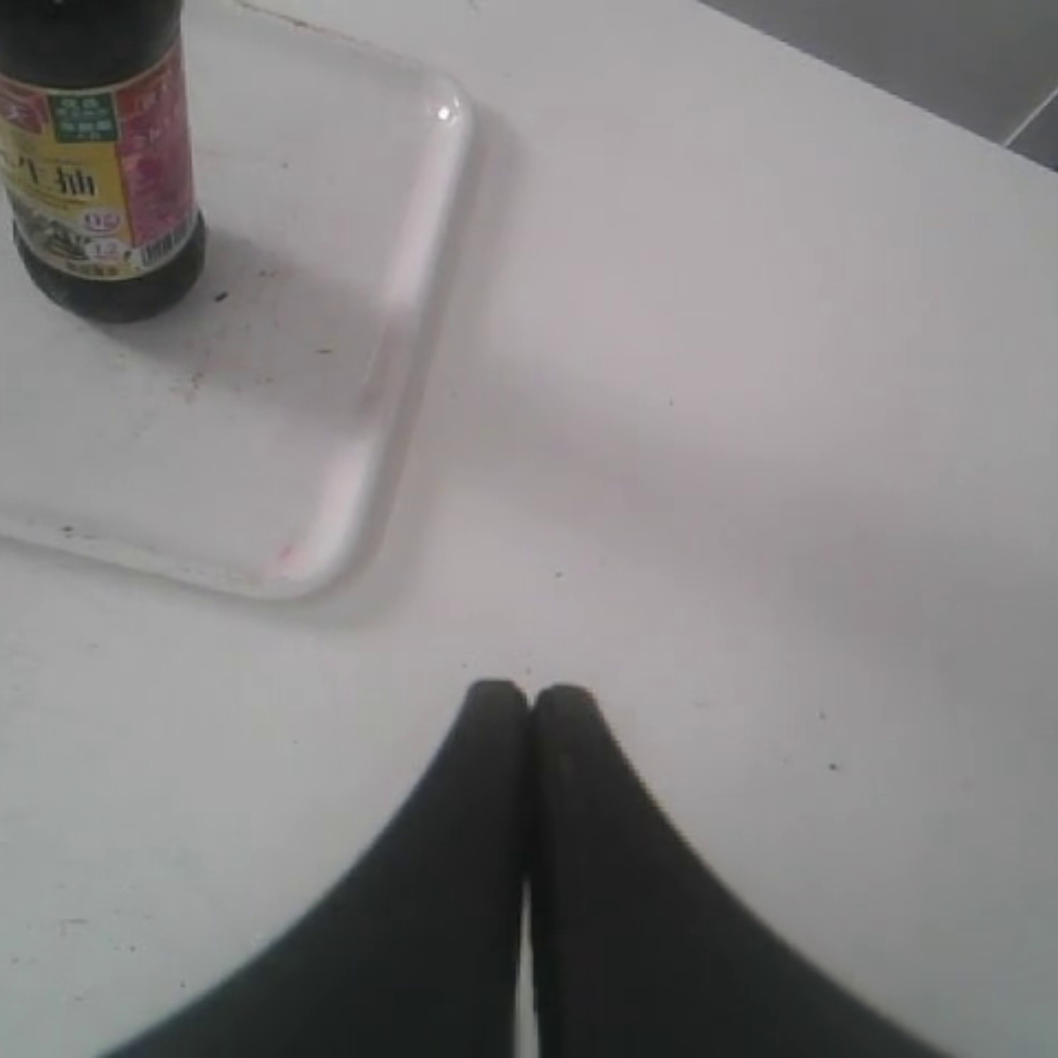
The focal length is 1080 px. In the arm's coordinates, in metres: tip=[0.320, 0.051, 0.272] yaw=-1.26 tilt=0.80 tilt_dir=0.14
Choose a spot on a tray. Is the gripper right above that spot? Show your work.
Tray: pixel (305, 419)
Where the gripper would land: (360, 906)
Gap right in the picture ≈ -0.036 m
Gap up in the picture ≈ 0.178 m
Picture right, in the arm's axes = (cos(yaw), sin(yaw)) = (cos(-1.26), sin(-1.26)) = (0.306, -0.952)
Picture up, in the arm's axes = (-sin(yaw), cos(yaw)) = (0.952, 0.306)
Move = gap right × picture right + gap up × picture up = -0.036 × (0.306, -0.952) + 0.178 × (0.952, 0.306) = (0.158, 0.089) m
New position = tip + move = (0.320, 0.051) + (0.158, 0.089) = (0.478, 0.140) m
Distance to move = √(0.158² + 0.089²) = 0.181 m
Lined up (within 0.02 m)? 0.181 ≥ 0.02, so no
